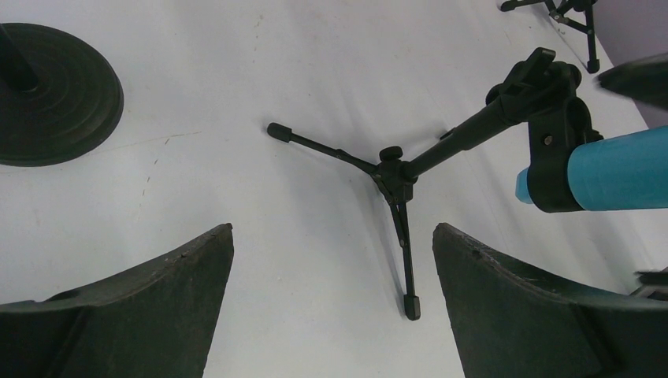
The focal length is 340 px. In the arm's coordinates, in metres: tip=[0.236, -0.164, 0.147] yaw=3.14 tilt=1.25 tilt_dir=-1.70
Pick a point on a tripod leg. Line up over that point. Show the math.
Tripod leg: pixel (399, 213)
Spot straight below the gripper: (271, 270)
Offset right in the image ≈ 0.108 m
Offset up in the image ≈ 0.052 m
Image right, in the arm's axes = (cos(yaw), sin(yaw)) = (cos(3.14), sin(3.14)) = (-1.000, 0.002)
Image up, in the arm's axes = (-sin(yaw), cos(yaw)) = (-0.002, -1.000)
Move = offset right × image right + offset up × image up = 0.108 × (-1.000, 0.002) + 0.052 × (-0.002, -1.000) = (-0.108, -0.052) m
Target = tip + move = (0.236, -0.164) + (-0.108, -0.052) = (0.128, -0.216) m
Length of the move = √((-0.108)² + (-0.052)²) = 0.120 m
Lined up to begin with (within 0.02 m)? 0.120 ≥ 0.02, so no
